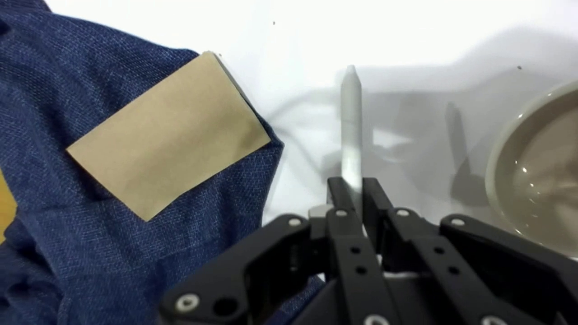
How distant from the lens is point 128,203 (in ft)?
1.134

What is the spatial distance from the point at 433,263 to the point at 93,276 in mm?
407

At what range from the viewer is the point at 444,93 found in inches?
11.17

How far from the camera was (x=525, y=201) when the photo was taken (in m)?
0.275

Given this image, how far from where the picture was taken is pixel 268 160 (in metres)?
0.351

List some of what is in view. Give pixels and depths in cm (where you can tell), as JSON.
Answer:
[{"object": "pen", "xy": [351, 122]}, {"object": "beige bowl", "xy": [495, 167], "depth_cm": 26.6}]

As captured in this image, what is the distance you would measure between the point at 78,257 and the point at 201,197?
0.514ft

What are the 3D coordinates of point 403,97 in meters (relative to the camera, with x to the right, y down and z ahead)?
(0.099, -0.059, 0.295)

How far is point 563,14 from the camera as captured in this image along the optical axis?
0.240 m

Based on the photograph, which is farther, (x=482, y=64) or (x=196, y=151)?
(x=196, y=151)

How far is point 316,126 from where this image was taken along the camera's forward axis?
32.9cm

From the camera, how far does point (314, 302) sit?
86 mm

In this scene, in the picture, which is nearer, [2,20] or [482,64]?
[482,64]

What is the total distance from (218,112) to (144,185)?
0.357 feet

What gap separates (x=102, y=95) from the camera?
0.350 m

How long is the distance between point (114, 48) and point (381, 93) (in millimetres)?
273

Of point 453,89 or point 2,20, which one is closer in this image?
point 453,89

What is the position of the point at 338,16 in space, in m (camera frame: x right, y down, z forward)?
(0.040, -0.126, 0.283)
